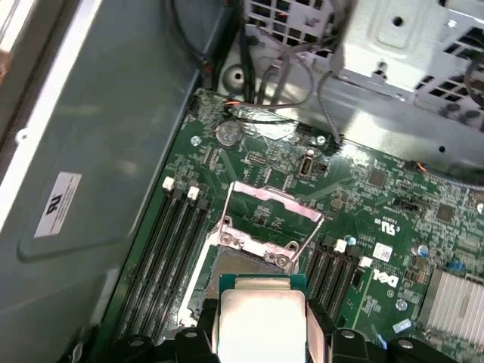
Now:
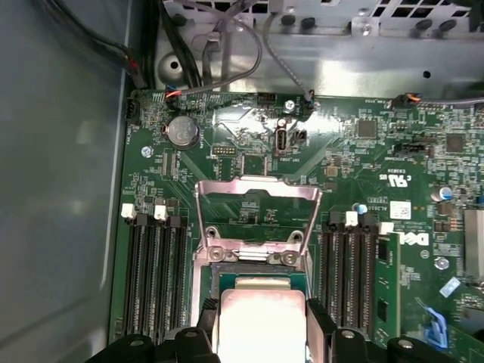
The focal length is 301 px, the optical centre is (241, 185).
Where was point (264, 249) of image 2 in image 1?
[264, 247]
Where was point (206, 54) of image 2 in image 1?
[266, 75]
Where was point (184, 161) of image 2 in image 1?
[223, 158]
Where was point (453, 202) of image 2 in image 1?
[427, 259]
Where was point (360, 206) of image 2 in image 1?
[351, 238]
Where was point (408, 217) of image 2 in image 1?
[387, 260]
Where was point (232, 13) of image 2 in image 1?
[298, 50]
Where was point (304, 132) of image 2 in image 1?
[325, 166]
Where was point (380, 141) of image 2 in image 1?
[384, 192]
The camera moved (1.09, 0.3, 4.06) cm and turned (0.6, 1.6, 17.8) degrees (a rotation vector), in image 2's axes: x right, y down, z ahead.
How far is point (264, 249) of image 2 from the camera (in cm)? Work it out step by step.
In image 1: (264, 247)
Lens distortion: small
Without the rotation = (264, 247) rotated by (-0.6, -1.6, -17.8) degrees = (274, 241)
Parallax in x = 274 - 264 = 10 px
Pixels from centre = 274 - 241 = 33 px
Depth = (focal length * move right - pixels from centre * move ahead) / parallax = (301 * 1.09 - 33 * 4.06) / 10 = (328.09 - 133.98) / 10 = 194.11 / 10 = 19.4 cm
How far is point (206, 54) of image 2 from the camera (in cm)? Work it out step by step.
In image 1: (266, 75)
Lens distortion: small
Without the rotation = (266, 75) rotated by (-0.6, -1.6, -17.8) degrees = (223, 77)
Parallax in y = 77 - 54 = 23 px
Pixels from centre = 77 - 185 = -108 px
Depth = (focal length * move down - pixels from centre * move ahead) / parallax = (301 * 0.3 - (-108) * 4.06) / 23 = (90.3 - (-438.48)) / 23 = 528.78 / 23 = 23.0 cm
